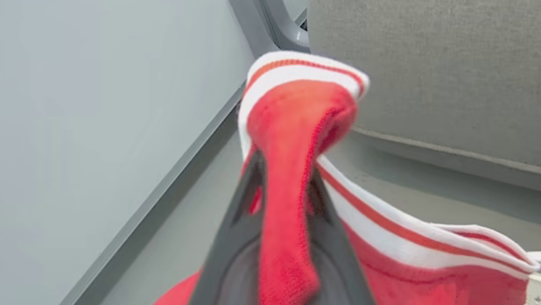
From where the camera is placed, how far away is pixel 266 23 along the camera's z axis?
2.482 ft

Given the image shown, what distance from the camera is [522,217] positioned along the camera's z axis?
1.561 ft

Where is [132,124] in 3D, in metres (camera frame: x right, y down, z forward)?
(-0.203, -0.040, 0.637)

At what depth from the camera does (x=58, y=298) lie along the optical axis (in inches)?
23.71

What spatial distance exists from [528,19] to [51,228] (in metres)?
0.59

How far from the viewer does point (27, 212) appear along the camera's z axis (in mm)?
543

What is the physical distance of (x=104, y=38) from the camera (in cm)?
57.0

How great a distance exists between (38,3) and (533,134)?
0.54m

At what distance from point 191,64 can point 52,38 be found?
0.729 ft

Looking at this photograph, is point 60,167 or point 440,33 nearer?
point 440,33

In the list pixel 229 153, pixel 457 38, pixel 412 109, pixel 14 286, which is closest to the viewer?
pixel 457 38

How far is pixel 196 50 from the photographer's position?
2.275 feet

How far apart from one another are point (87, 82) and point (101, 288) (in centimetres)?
28.8

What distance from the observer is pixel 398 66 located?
1.412 feet

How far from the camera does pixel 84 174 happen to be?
0.59 meters

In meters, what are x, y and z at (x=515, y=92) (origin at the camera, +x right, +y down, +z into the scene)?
(0.214, -0.052, 0.376)

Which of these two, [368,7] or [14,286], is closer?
[368,7]

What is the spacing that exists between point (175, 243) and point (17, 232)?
20.3 cm

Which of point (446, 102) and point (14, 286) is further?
point (14, 286)

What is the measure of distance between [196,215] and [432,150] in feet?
1.14

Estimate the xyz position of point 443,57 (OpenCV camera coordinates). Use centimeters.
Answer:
(15.8, -8.7, 39.7)

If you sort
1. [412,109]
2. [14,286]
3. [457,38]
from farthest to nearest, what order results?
[14,286]
[412,109]
[457,38]

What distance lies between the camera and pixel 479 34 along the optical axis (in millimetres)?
365
